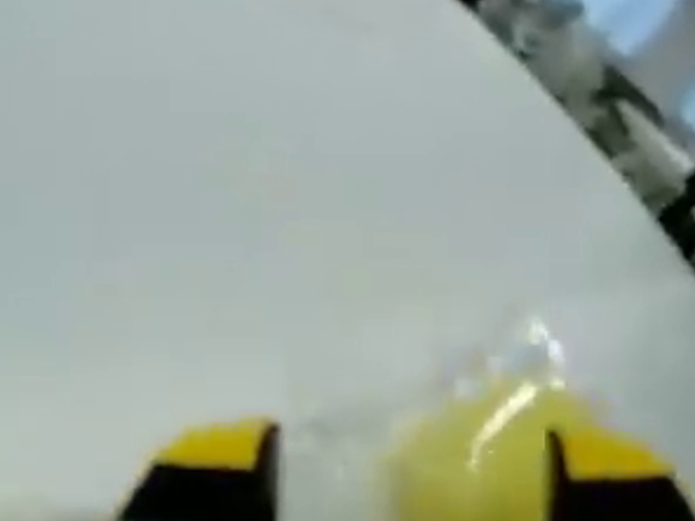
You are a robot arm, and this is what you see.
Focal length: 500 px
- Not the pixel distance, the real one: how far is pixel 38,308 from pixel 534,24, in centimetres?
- 326.7 cm
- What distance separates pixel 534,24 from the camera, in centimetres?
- 272.5 cm
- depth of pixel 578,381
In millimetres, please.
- 250 mm
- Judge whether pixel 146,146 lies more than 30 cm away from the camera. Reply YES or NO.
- NO
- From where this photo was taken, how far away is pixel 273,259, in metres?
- 0.192 m
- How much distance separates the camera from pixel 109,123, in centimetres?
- 18.5 cm
